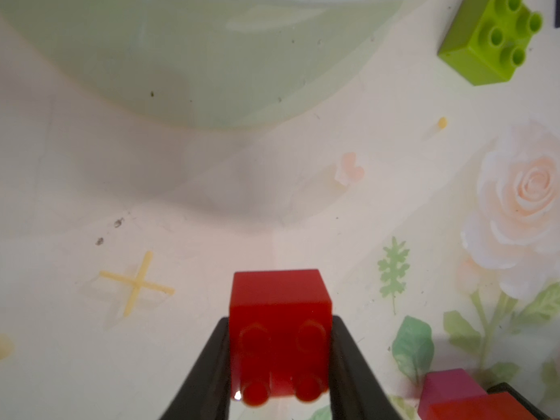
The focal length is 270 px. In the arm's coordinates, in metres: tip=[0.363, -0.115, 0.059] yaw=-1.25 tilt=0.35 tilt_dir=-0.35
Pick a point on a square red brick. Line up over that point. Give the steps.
Square red brick: at (280, 309)
Where the gripper would land: (283, 333)
Offset right in the image ~ -0.004 m
Offset up in the image ~ 0.019 m
Image right, in the arm's axes = (cos(yaw), sin(yaw)) = (cos(-1.25), sin(-1.25)) = (0.315, -0.949)
Image up, in the arm's axes = (-sin(yaw), cos(yaw)) = (0.949, 0.315)
Move = offset right * image right + offset up * image up = -0.004 * (0.315, -0.949) + 0.019 * (0.949, 0.315) = (0.017, 0.010) m
Target = tip + move = (0.363, -0.115) + (0.017, 0.010) = (0.380, -0.105) m
Length of the move = sqrt(0.017**2 + 0.010**2) = 0.01972 m
Lined up before the move (within 0.02 m)? 0.01972 < 0.02, so yes
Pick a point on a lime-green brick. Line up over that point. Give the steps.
Lime-green brick: at (491, 39)
Where the gripper would land: (283, 333)
Offset right in the image ~ 0.114 m
Offset up in the image ~ 0.104 m
Image right, in the arm's axes = (cos(yaw), sin(yaw)) = (cos(-1.25), sin(-1.25)) = (0.315, -0.949)
Image up, in the arm's axes = (-sin(yaw), cos(yaw)) = (0.949, 0.315)
Move = offset right * image right + offset up * image up = 0.114 * (0.315, -0.949) + 0.104 * (0.949, 0.315) = (0.135, -0.075) m
Target = tip + move = (0.363, -0.115) + (0.135, -0.075) = (0.498, -0.190) m
Length of the move = sqrt(0.135**2 + (-0.075)**2) = 0.154 m
Lined up before the move (within 0.02 m)? 0.154 >= 0.02, so no
